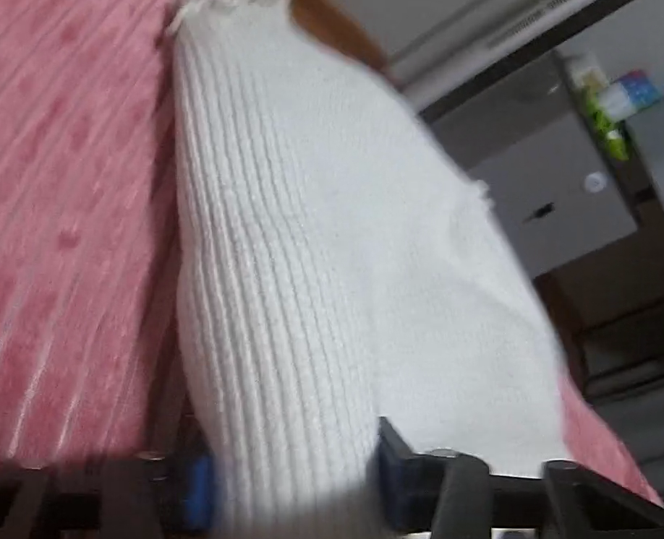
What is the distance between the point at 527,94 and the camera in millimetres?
1241

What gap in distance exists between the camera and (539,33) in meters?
1.133

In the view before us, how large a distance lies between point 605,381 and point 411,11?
1.443 meters

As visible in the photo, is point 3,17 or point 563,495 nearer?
point 563,495

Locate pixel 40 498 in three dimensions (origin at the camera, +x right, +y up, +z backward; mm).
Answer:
(-48, -38, -75)

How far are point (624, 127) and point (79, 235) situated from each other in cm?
155.2

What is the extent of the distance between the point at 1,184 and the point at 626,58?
156.8 cm

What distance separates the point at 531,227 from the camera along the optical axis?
4.264 feet

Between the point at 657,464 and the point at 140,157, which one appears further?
the point at 657,464

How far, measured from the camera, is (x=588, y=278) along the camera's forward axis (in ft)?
5.976

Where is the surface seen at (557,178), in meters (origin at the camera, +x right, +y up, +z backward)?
(0.532, 0.219, -1.188)

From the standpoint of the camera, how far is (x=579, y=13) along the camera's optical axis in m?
1.068

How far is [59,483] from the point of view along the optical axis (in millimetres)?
85

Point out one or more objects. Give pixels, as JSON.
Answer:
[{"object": "white ribbed knit", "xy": [293, 256]}]

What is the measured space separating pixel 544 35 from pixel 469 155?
0.358m

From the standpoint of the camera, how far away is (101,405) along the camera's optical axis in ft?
0.429

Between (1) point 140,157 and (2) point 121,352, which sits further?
(1) point 140,157

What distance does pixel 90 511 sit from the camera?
0.275 feet
